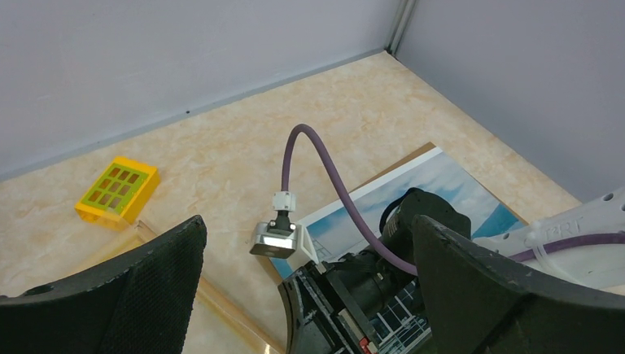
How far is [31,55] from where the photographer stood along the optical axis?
435 mm

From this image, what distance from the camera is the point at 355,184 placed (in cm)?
58.8

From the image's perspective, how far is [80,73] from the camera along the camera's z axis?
0.487m

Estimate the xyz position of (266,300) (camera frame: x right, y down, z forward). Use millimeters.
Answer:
(-59, 157, 445)

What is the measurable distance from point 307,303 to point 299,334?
2.6cm

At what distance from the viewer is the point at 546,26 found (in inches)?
25.15

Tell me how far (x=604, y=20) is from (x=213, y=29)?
638 millimetres

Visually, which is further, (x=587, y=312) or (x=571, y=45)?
(x=571, y=45)

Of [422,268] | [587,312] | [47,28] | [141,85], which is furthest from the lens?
[141,85]

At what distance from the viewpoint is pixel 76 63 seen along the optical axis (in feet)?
1.558

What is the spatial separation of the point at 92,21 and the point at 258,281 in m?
0.403

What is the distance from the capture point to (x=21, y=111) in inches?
18.56

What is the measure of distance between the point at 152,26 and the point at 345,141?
1.179 feet

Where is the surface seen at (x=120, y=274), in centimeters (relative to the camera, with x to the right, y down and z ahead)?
(-4.6, 2.3, 8.3)

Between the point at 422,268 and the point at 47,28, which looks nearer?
the point at 422,268

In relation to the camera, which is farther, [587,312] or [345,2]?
[345,2]

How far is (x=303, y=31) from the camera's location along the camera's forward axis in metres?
0.698

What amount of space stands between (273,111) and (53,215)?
38.5cm

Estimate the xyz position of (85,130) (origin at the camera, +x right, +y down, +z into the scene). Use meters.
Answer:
(-0.358, -0.073, 0.548)

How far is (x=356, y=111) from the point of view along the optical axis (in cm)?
70.7

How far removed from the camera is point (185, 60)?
22.83 inches

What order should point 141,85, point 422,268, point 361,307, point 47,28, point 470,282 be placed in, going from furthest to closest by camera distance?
1. point 141,85
2. point 47,28
3. point 361,307
4. point 422,268
5. point 470,282

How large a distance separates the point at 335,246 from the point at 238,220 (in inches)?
5.76
